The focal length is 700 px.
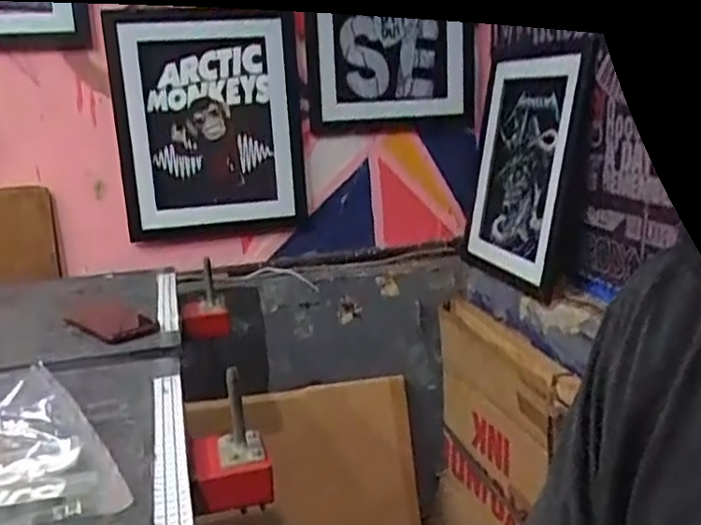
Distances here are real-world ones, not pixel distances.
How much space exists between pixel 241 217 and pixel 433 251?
0.495 metres

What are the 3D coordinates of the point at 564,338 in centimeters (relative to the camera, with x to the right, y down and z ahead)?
(41.2, 14.7, 135.6)

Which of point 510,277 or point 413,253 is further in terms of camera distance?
point 413,253

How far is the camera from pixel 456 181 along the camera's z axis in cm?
180.6

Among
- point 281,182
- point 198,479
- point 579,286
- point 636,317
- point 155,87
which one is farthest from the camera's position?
point 281,182

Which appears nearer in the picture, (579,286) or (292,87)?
(579,286)

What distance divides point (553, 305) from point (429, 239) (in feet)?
1.610

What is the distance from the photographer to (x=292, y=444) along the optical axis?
5.504ft

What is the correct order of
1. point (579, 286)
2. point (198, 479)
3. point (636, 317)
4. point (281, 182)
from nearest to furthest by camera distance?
point (636, 317) < point (198, 479) < point (579, 286) < point (281, 182)

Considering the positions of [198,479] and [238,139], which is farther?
[238,139]

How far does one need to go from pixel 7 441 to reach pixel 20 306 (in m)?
0.546

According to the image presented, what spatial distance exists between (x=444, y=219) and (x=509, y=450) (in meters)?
0.619

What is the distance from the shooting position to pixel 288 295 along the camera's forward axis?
5.645 feet

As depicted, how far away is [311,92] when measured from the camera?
5.629 ft

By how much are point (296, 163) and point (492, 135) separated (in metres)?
0.498

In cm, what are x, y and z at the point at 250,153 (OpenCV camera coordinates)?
(-24.2, -26.2, 169.4)

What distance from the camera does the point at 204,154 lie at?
5.500 ft

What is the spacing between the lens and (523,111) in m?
1.592

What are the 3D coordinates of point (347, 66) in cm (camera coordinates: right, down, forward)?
(-0.8, -48.0, 172.5)

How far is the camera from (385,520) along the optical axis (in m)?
1.822

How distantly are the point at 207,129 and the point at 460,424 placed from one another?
0.932m

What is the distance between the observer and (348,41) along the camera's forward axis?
1703mm

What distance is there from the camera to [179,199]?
173.7cm
